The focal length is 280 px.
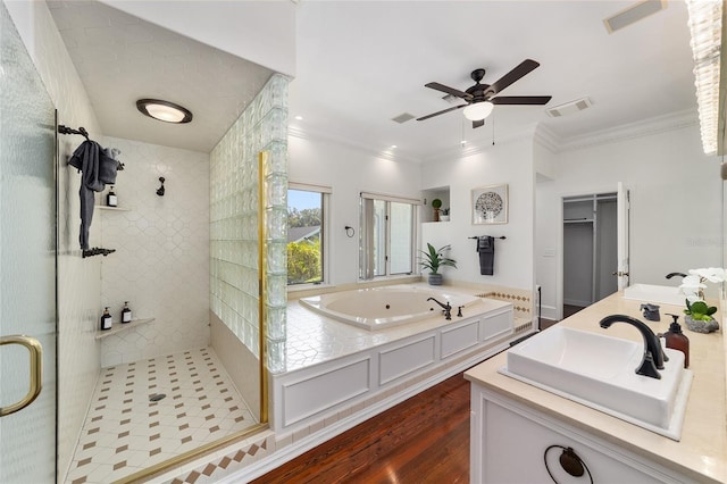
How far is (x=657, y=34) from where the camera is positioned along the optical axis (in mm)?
2033

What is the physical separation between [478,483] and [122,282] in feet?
10.9

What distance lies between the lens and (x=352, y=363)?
203cm

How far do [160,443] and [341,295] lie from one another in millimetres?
2244

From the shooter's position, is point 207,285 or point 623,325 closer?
point 623,325

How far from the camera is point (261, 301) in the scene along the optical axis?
5.84ft

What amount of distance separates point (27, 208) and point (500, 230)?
4354mm

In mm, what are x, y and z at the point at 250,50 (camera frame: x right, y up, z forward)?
(-608, 1029, 1530)

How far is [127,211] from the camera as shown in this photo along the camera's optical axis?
278 centimetres

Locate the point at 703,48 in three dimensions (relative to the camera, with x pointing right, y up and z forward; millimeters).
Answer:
(1391, 792, 1163)

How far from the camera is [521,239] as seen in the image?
381cm

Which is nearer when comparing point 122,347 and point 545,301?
point 122,347

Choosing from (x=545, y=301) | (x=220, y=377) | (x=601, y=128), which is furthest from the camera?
(x=545, y=301)

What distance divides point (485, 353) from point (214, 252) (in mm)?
3121

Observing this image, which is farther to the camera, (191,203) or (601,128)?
(601,128)

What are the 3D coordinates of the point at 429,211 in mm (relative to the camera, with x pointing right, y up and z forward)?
(1226, 555, 5250)

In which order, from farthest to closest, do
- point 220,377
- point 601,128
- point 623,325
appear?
point 601,128
point 220,377
point 623,325

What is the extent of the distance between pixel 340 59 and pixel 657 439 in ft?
8.89

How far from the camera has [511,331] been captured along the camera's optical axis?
3.50 meters

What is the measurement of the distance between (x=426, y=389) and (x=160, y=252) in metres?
2.94

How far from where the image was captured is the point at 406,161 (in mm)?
4902

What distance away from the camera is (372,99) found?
117 inches

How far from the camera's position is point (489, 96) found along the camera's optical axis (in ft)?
7.78
